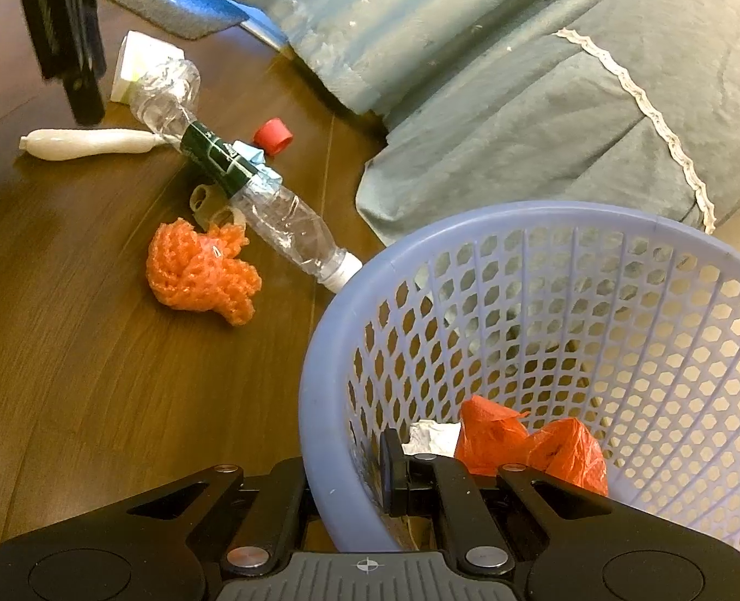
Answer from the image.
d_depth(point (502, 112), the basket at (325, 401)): 322 millimeters
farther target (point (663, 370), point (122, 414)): Point (663, 370)
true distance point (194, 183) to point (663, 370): 344 millimeters
